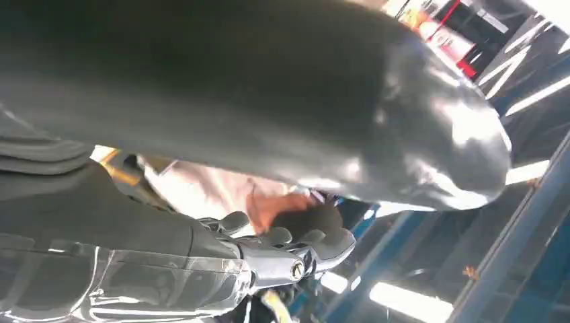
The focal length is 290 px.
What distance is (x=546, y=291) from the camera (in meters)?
1.79

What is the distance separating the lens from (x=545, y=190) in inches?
88.48

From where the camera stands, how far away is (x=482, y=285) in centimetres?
210.3

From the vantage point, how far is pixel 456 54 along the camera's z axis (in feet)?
2.29
